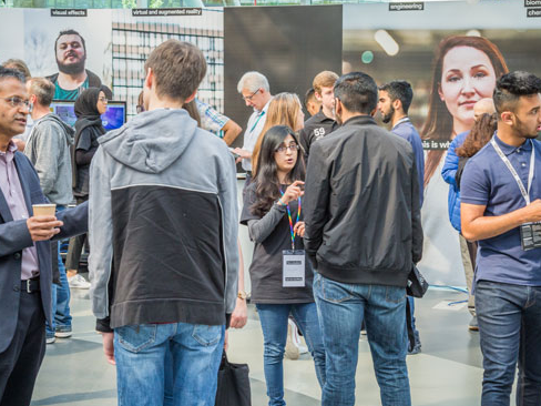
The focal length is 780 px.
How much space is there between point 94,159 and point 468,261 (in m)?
4.55

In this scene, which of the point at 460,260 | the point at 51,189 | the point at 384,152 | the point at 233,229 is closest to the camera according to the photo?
the point at 233,229

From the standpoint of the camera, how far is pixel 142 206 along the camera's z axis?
94.3 inches

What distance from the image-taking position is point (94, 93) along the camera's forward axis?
6.64m

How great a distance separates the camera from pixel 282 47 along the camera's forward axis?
327 inches

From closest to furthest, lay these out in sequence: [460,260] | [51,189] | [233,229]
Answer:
[233,229], [51,189], [460,260]

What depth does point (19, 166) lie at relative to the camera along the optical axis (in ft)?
9.74

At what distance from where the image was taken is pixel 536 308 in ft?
11.0

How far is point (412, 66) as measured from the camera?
26.1 ft

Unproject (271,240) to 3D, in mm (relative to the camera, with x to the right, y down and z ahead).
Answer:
(3, 189, 3994)

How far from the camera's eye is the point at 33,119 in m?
6.16

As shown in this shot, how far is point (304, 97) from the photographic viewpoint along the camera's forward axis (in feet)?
27.1

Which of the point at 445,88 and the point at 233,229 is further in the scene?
the point at 445,88

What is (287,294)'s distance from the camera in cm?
386

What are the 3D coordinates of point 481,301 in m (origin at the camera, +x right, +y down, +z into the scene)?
(0.91, 0.42, 3.39)

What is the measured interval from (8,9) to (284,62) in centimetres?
332

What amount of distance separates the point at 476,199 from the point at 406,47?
4893 mm

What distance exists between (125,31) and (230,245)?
22.1ft

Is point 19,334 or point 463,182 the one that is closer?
point 19,334

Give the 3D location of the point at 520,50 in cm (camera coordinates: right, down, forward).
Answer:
(244, -149, 768)

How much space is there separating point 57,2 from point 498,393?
7615 millimetres

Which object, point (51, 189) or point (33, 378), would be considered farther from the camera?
point (51, 189)

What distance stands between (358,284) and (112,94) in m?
6.27
